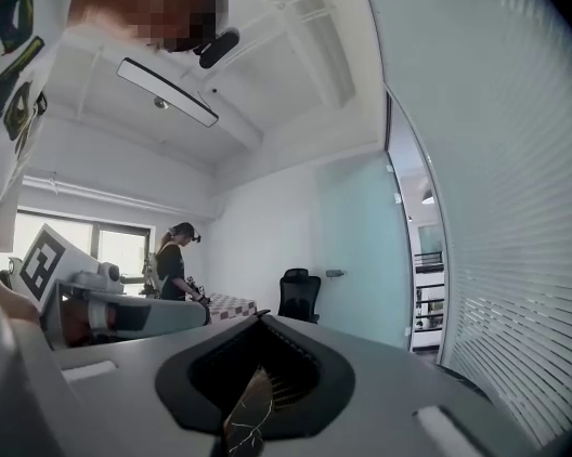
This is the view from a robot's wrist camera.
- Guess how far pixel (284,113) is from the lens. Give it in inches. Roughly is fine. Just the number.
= 99
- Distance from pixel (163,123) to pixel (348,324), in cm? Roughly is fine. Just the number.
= 392
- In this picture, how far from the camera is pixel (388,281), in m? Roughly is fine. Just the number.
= 1.60
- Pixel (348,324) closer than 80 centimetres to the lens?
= no
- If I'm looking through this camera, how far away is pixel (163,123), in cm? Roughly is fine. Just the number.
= 199
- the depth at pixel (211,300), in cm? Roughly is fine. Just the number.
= 166
